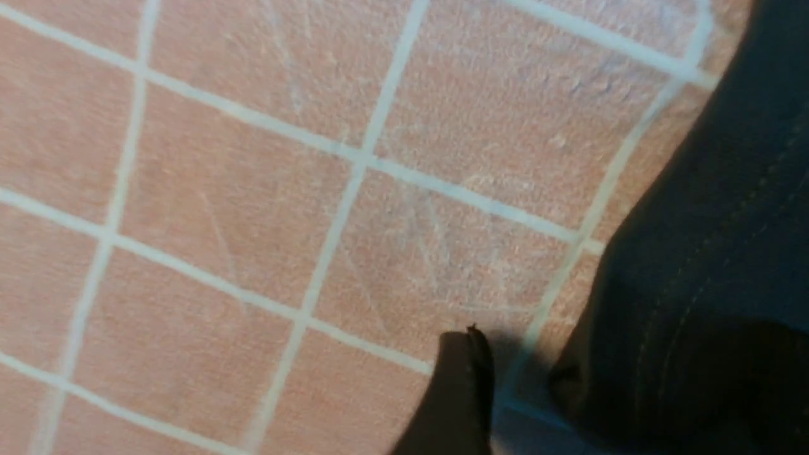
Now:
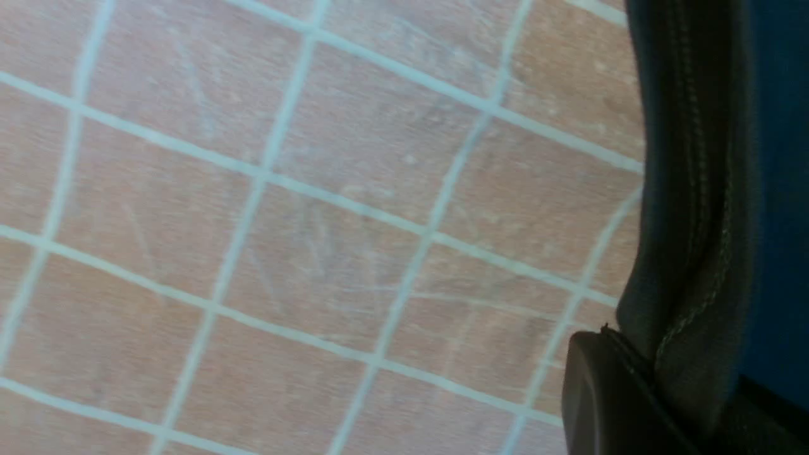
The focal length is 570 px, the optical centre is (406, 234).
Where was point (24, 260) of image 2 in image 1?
[88, 254]
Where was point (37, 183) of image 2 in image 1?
[100, 165]
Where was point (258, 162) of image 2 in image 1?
[358, 142]
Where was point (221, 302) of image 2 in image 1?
[312, 313]
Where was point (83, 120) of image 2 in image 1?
[149, 87]
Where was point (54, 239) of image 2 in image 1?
[119, 230]
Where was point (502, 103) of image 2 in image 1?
[701, 65]
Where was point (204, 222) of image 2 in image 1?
[292, 217]
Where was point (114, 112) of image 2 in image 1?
[184, 77]
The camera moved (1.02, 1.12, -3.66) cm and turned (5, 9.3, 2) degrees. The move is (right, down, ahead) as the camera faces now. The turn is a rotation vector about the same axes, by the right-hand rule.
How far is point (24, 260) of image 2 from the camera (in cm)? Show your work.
Same point in image 1: (88, 254)
Lens distortion: small
Corrected for the turn = (88, 254) rotated by (-5, -9.3, -2) degrees = (-48, 324)
Parallax in x = -48 - 24 = -72 px
Pixels from centre = -48 - 406 = -454 px
Depth = (focal length * move right - pixels from centre * move ahead) / parallax = (570 * 1.02 - (-454) * (-3.66)) / (-72) = (581.4 - 1661.64) / (-72) = -1080.24 / (-72) = 15.0 cm
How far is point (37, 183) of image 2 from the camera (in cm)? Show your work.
Same point in image 1: (100, 165)
Lens distortion: small
Corrected for the turn = (100, 165) rotated by (-5, -9.3, -2) degrees = (-31, 224)
Parallax in x = -31 - 37 = -68 px
Pixels from centre = -31 - 406 = -437 px
Depth = (focal length * move right - pixels from centre * move ahead) / parallax = (570 * 1.02 - (-437) * (-3.66)) / (-68) = (581.4 - 1599.42) / (-68) = -1018.02 / (-68) = 15.0 cm
